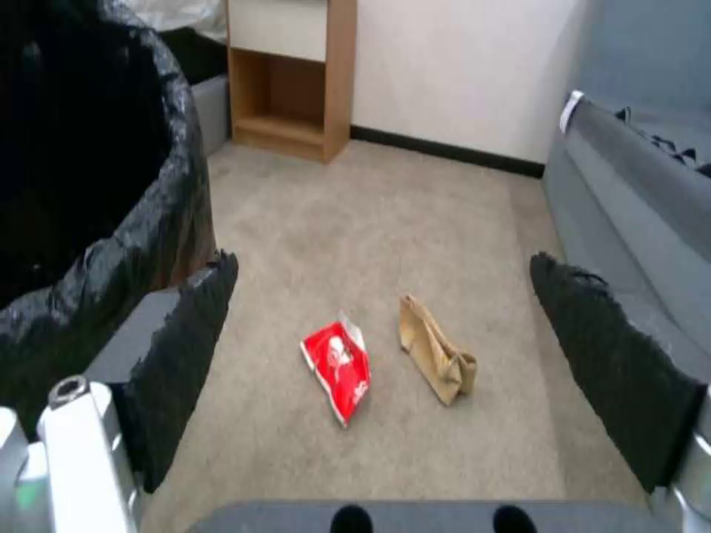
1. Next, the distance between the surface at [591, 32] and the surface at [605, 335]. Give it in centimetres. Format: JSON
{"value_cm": 140.7}
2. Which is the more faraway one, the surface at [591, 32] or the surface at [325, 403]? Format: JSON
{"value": "surface at [591, 32]"}
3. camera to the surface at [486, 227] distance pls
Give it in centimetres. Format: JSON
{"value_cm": 111.4}
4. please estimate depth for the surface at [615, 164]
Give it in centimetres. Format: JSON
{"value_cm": 73.8}
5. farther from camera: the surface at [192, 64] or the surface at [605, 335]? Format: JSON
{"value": "surface at [192, 64]"}
